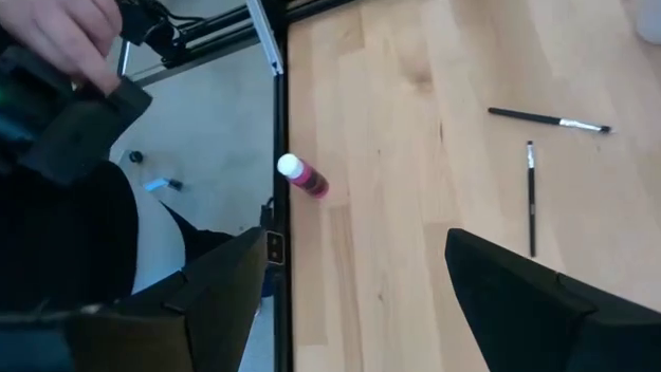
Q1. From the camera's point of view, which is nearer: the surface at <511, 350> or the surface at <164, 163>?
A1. the surface at <511, 350>

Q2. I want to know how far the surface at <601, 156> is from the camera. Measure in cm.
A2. approx. 38.9 centimeters

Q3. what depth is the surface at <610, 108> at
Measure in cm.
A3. approx. 40.1 centimeters

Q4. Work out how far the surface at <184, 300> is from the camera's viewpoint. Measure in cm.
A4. approx. 6.2 centimeters

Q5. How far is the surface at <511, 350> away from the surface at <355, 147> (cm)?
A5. approx. 44.6 centimeters

